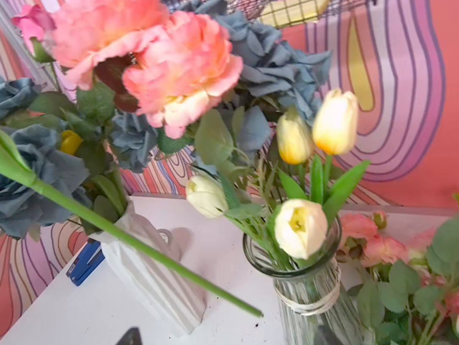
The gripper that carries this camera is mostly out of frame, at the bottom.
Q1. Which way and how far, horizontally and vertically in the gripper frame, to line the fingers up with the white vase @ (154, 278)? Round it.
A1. 11 centimetres left and 22 centimetres down.

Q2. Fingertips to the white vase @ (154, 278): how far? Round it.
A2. About 35 centimetres.

